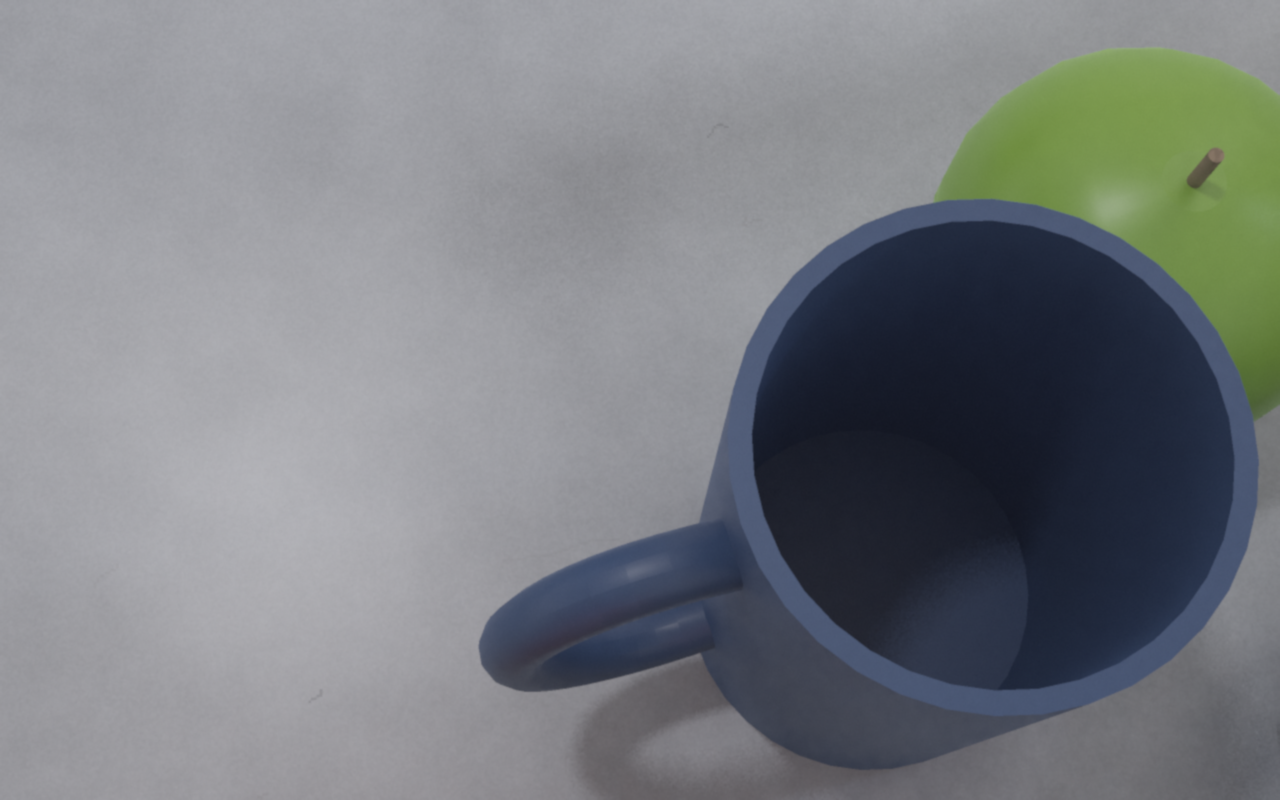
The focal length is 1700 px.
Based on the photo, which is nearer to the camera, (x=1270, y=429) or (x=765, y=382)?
(x=765, y=382)

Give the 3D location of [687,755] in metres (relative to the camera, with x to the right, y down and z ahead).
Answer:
(0.009, 0.065, 0.309)

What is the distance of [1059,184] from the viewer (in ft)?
0.897

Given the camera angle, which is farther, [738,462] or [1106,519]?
[1106,519]

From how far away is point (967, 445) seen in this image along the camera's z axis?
309 mm

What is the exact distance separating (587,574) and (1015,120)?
11.7 centimetres

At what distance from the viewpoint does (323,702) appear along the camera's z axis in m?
0.311

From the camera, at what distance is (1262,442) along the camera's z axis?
1.072 feet

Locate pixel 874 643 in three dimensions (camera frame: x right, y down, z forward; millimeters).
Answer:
(43, 45, 311)

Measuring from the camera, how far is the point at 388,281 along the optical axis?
332 millimetres

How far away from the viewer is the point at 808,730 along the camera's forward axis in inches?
10.70

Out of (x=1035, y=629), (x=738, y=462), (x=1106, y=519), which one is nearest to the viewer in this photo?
(x=738, y=462)

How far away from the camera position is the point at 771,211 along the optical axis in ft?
1.108

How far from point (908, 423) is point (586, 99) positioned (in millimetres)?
94

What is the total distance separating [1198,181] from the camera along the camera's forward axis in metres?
0.266

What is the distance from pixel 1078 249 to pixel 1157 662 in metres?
0.054

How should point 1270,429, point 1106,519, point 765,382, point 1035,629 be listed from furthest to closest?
point 1270,429, point 1035,629, point 1106,519, point 765,382

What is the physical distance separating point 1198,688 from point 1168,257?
0.299 feet

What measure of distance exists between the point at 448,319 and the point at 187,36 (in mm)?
81

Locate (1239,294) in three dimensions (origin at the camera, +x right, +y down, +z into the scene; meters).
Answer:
(0.095, -0.017, 0.268)

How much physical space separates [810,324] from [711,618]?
0.062m

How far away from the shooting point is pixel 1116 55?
11.33 inches
